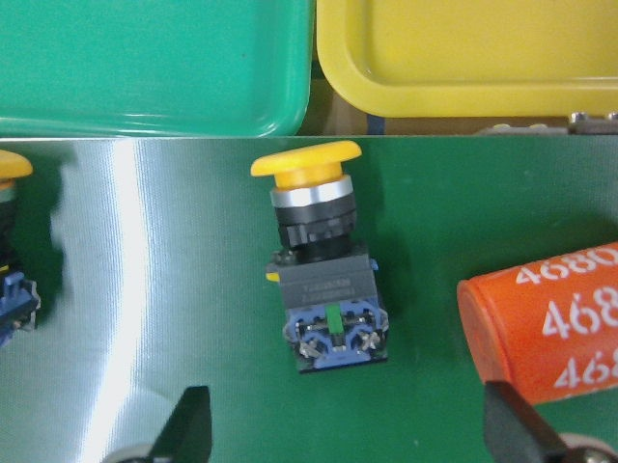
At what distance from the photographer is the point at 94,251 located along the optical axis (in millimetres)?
184

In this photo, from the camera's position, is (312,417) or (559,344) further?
(312,417)

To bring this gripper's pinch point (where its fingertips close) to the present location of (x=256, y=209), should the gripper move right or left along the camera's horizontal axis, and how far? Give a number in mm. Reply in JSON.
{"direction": "left", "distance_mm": 34}

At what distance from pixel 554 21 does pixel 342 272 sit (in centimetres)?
19.2

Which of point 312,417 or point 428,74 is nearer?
point 312,417

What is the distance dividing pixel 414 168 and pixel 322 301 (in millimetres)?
64

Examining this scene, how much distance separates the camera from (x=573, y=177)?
0.17 m

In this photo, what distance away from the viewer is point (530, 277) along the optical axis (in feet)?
0.49

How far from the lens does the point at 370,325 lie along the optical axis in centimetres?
15.4

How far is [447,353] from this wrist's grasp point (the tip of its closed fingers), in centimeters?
4.8

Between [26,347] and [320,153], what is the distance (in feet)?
0.49

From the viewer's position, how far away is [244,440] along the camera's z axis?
0.605 ft

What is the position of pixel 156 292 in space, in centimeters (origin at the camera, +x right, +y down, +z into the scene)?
(-6.3, 2.5, 18.4)

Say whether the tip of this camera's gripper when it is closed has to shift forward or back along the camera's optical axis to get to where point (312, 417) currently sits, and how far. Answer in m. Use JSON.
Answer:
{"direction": "forward", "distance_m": 0.023}

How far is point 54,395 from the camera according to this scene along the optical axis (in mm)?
188

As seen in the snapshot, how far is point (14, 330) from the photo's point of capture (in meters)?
0.18

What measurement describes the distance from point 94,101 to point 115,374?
0.503ft

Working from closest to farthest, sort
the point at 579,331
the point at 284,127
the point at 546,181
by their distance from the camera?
the point at 579,331
the point at 546,181
the point at 284,127

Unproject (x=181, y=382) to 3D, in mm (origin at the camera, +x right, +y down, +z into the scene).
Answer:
(-53, 62, 185)

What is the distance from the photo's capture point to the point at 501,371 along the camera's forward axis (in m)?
0.14

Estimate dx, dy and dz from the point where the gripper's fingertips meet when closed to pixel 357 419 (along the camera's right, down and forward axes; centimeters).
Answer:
(0.7, 1.8, 2.2)

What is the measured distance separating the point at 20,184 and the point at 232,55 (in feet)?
0.41

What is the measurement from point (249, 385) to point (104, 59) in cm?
19.5

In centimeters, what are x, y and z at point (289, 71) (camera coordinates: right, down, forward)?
(-1.1, -8.0, 22.4)

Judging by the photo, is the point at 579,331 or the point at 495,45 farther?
the point at 495,45

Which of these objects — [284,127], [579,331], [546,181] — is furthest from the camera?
[284,127]

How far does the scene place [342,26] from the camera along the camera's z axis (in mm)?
215
